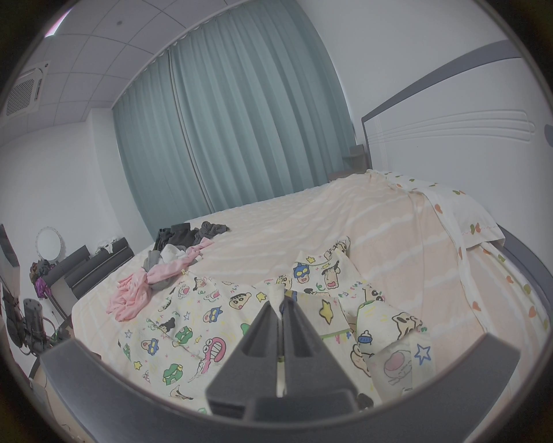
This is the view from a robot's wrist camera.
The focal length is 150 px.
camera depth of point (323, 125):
4.1 ft.
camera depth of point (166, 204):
6.0 ft.
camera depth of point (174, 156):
5.0 ft.
